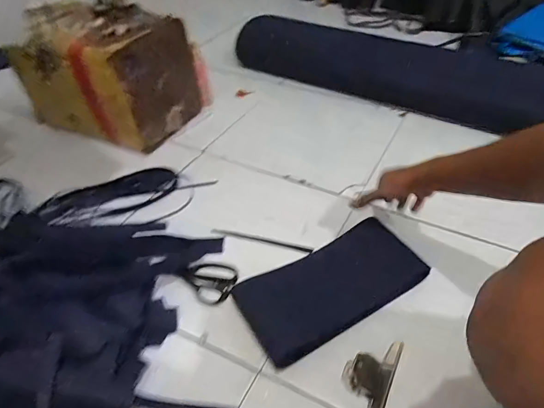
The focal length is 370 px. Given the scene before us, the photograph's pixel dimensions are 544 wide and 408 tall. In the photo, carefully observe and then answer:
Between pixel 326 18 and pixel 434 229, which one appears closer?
pixel 434 229

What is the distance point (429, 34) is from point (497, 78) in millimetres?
344

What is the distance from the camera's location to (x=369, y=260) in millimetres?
600

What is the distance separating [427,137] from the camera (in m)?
0.997

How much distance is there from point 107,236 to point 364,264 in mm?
461

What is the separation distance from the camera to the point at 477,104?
1.275 metres

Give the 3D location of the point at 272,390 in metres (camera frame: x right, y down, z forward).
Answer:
(0.001, 0.259, 0.491)

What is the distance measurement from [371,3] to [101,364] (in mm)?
1907

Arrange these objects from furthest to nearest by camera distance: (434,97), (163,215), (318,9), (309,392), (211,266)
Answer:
(318,9)
(434,97)
(163,215)
(211,266)
(309,392)

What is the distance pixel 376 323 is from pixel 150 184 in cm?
55.3

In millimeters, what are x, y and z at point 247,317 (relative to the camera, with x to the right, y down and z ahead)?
(-37, 179, 568)

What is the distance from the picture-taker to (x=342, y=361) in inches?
20.24

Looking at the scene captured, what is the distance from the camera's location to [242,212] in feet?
2.658

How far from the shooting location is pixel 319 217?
0.765 meters

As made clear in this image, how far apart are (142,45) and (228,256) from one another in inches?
19.82

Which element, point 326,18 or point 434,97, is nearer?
point 434,97

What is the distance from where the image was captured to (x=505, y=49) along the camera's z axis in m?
1.201

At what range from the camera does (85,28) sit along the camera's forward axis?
88.4 cm

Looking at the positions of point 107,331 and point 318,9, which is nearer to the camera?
point 107,331

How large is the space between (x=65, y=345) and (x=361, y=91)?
4.226 feet

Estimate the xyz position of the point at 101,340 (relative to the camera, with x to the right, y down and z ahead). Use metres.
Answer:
(-0.239, 0.195, 0.528)

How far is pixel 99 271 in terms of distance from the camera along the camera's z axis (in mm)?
609

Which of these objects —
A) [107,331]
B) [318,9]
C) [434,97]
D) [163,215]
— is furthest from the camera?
[318,9]
